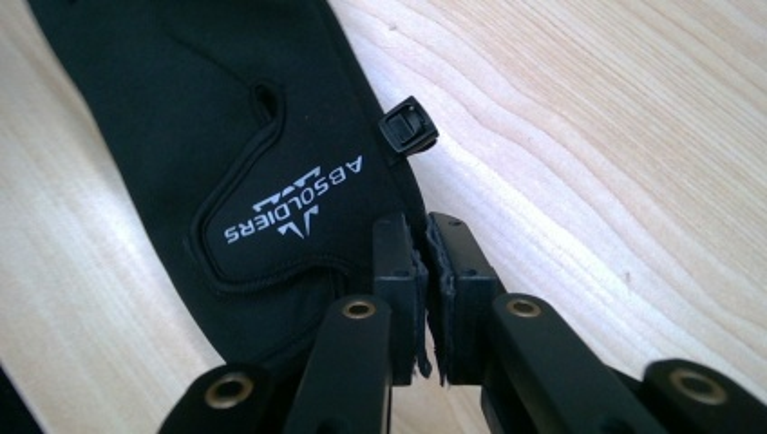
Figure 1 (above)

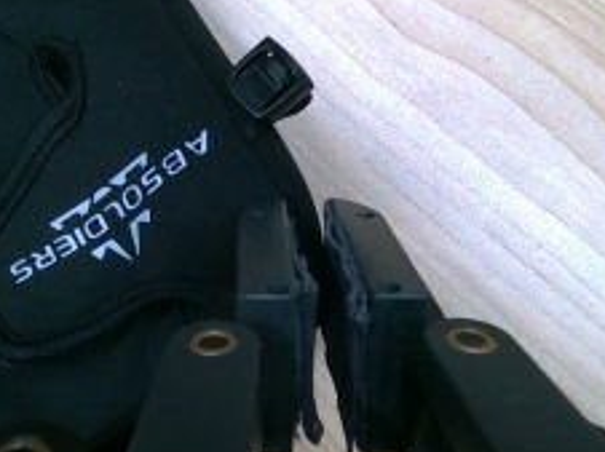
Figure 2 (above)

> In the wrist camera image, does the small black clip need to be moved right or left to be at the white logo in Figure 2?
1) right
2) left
2) left
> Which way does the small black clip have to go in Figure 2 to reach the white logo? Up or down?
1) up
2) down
2) down
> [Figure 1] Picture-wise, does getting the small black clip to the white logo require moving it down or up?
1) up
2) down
2) down
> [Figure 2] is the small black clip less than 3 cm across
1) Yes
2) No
1) Yes
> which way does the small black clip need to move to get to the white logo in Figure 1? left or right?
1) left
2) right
1) left
